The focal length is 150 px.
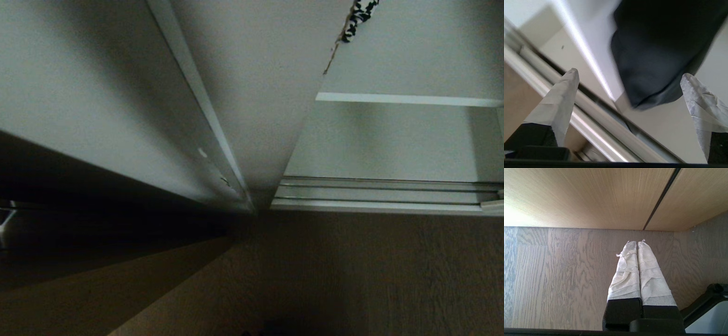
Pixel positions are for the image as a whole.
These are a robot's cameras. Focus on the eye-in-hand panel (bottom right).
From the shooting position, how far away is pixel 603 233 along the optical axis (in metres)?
0.627

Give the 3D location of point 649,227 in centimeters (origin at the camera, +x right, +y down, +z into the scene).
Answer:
(12.0, -8.9, 53.7)

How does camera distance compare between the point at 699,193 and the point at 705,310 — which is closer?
the point at 699,193

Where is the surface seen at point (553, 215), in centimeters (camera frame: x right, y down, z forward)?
(-17.4, -10.3, 43.1)

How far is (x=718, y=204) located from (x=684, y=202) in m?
0.068

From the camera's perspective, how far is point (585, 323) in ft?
2.013

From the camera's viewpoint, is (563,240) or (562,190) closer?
(562,190)

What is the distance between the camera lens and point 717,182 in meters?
0.209

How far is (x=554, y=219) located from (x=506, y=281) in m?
0.387

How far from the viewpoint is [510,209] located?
385 mm

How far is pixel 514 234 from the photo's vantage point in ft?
2.142

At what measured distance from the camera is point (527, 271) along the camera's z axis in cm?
64.2

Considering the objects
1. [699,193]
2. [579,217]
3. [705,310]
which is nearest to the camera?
[699,193]

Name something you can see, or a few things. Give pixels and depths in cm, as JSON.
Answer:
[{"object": "wood-grain door", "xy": [588, 196], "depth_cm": 28.4}, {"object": "floor", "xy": [553, 272], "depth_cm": 63.4}]

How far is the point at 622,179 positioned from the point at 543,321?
0.645 meters

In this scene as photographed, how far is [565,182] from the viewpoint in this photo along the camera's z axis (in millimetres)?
232

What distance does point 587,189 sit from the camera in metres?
0.257

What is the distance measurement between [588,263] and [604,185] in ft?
1.395
